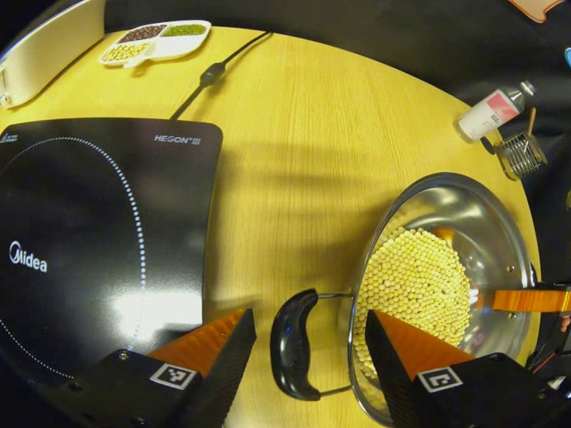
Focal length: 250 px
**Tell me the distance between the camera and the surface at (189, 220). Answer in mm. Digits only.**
136

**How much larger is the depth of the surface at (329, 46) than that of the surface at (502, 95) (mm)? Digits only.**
107

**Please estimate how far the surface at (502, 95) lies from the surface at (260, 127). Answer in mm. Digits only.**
381

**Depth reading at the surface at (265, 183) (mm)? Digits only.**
215

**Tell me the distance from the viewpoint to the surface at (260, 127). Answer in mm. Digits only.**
235

